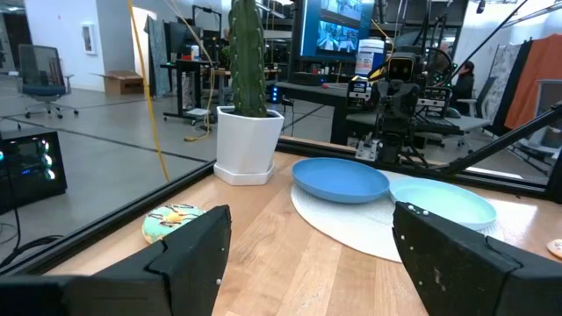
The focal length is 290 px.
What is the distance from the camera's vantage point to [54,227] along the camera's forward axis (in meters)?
1.689

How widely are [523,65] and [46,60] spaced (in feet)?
19.956

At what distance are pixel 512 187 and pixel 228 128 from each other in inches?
25.90

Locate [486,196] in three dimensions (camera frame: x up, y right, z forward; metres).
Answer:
(-0.079, 0.452, 0.627)

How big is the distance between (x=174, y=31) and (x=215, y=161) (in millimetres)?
4227

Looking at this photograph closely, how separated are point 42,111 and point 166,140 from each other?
2.122 meters

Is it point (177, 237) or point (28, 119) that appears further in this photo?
point (28, 119)

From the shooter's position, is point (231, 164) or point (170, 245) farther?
point (231, 164)

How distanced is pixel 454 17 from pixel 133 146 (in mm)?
4950

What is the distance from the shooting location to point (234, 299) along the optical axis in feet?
0.996

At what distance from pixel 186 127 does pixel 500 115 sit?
173.41 inches

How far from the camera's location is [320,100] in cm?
119.3

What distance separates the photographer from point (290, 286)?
0.330m

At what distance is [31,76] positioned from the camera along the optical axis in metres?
3.526

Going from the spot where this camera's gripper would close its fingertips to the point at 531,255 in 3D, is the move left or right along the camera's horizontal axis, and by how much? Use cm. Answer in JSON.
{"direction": "right", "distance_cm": 4.6}

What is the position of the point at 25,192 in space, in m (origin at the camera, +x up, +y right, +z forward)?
(-0.218, -1.750, 1.913)

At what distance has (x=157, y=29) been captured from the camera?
4734mm

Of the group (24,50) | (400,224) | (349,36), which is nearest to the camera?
(400,224)

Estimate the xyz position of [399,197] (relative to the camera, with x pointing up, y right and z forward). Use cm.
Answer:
(-7.2, 22.6, 55.0)

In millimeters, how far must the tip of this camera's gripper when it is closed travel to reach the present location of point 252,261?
284

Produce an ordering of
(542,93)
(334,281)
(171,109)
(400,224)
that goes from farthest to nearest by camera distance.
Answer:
(171,109) → (542,93) → (334,281) → (400,224)

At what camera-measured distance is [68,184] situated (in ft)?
7.260

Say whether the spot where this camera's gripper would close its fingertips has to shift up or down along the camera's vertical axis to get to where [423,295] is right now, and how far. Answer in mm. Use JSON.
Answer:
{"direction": "down", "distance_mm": 22}

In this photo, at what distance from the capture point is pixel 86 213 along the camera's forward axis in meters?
1.857

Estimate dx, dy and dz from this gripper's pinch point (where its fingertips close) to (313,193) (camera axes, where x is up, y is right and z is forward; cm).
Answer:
(-4.1, 4.6, 41.1)

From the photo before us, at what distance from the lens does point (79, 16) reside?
16.662ft

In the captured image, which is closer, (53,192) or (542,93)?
(53,192)
